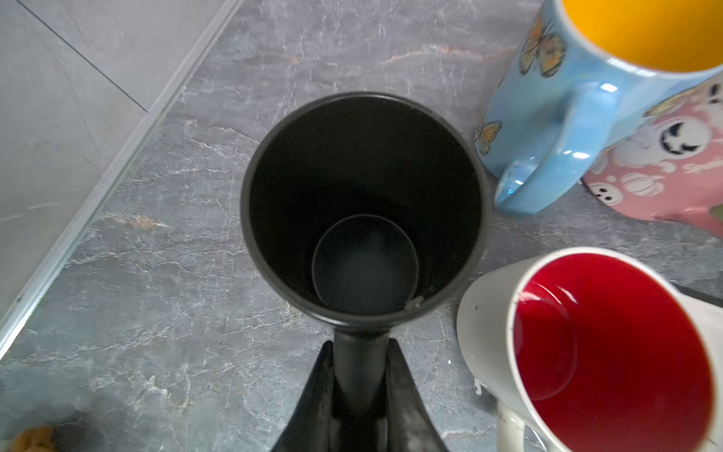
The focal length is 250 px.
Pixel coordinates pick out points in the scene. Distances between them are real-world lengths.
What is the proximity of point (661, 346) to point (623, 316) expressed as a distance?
0.018 m

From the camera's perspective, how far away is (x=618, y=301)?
0.445 ft

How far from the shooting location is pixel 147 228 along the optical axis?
0.742ft

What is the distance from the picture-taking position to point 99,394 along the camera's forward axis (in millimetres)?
187

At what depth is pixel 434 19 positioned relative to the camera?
27.9 cm

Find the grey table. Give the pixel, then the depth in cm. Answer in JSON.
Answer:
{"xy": [156, 274], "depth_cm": 21.2}

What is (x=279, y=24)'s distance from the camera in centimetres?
29.5

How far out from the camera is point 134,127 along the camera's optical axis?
0.308 meters

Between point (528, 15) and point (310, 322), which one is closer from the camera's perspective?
point (310, 322)

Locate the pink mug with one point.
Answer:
[665,164]

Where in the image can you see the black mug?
[363, 203]

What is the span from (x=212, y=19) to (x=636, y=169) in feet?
1.557

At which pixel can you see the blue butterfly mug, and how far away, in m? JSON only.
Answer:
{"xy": [567, 117], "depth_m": 0.120}

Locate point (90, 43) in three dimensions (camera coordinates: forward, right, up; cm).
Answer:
(25.2, -27.0, 16.1)

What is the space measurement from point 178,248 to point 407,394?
8.90 inches

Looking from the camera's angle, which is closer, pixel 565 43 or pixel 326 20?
pixel 565 43

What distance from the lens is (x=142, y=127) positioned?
31.4cm

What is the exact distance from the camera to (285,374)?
0.183 metres

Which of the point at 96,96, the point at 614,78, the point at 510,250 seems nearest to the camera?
the point at 614,78

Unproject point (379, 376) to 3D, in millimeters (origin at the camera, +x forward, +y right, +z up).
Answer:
(77, 6, -46)
